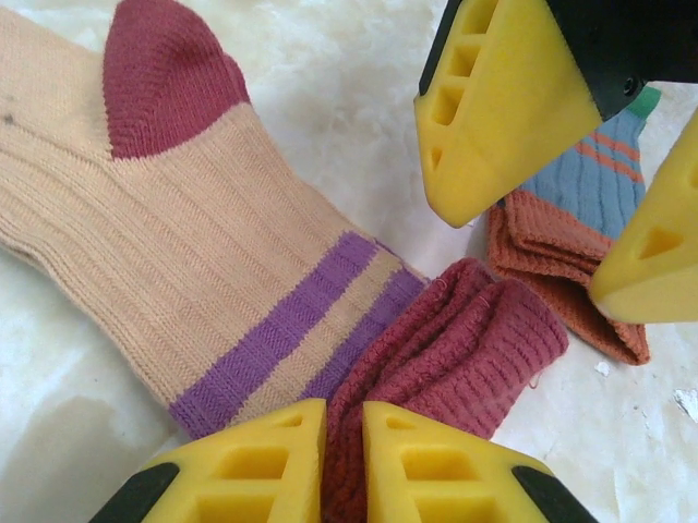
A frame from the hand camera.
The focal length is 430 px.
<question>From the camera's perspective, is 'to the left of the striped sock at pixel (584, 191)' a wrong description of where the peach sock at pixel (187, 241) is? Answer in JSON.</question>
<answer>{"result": "no"}</answer>
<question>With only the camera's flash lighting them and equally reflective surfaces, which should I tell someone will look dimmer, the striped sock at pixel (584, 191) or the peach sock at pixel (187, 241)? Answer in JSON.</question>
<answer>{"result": "the striped sock"}</answer>
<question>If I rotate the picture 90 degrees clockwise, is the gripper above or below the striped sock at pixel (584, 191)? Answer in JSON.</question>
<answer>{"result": "above"}</answer>
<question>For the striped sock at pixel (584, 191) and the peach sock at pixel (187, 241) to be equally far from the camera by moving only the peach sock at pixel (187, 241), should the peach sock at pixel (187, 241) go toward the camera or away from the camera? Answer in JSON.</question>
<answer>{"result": "away from the camera"}</answer>
